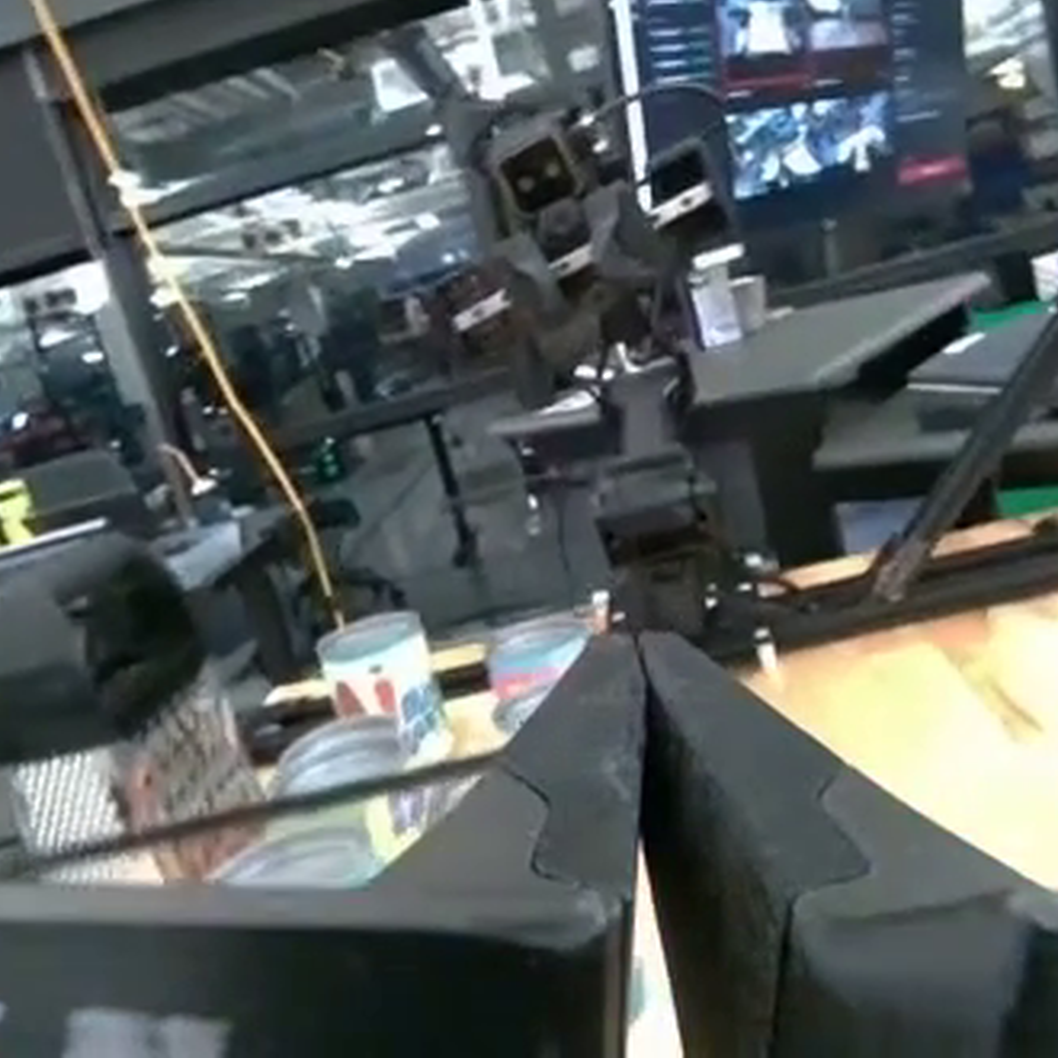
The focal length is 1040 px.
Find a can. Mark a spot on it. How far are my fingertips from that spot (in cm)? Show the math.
Where the fingertips would meet: pixel (628, 674), depth ≈ 11.0 cm
Can: pixel (376, 652), depth ≈ 60.8 cm
Forward = object depth - fingertip depth = 60.8 - 11.0 = 49.8 cm
Right of the fingertips ≈ -10.1 cm
Down from the fingertips ≈ 7.4 cm
Straight-line distance = √(forward² + right² + down²) = √(49.8² + (-10.1)² + 7.4²) = 51.3 cm
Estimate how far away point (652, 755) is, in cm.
8.7
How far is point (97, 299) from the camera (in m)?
3.602
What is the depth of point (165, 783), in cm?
44.7
